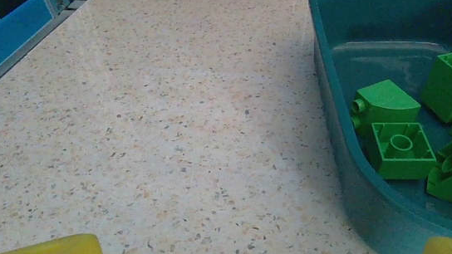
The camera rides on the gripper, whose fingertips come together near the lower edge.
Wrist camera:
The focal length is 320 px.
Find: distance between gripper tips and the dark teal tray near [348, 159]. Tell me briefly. 7.1 centimeters, roughly.
